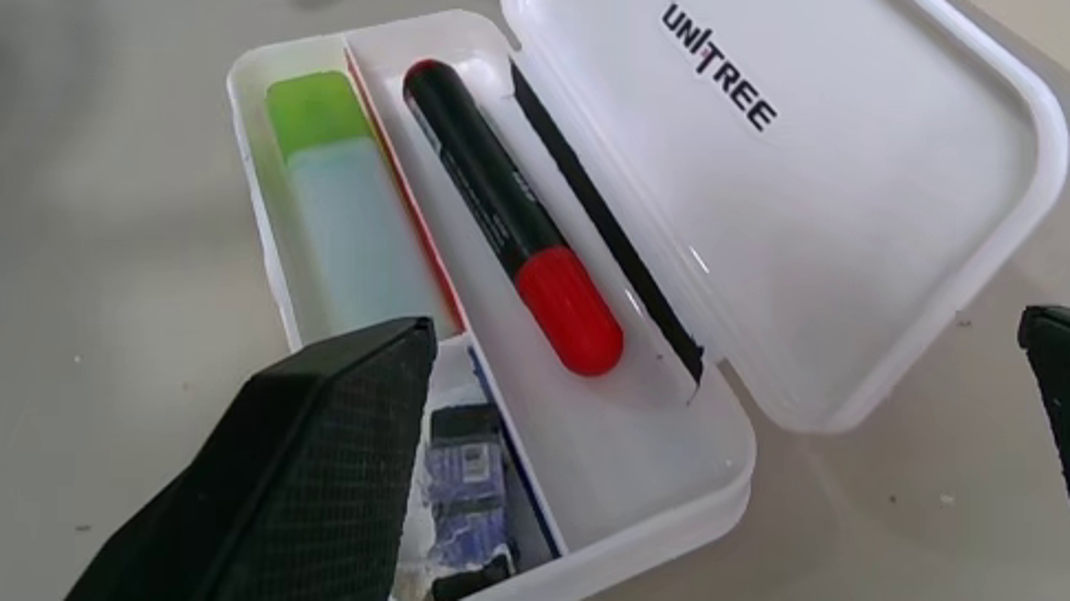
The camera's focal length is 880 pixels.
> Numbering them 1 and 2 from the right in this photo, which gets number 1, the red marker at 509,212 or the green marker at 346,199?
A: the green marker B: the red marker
B
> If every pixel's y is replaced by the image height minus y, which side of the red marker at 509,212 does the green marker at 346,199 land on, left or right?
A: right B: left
B
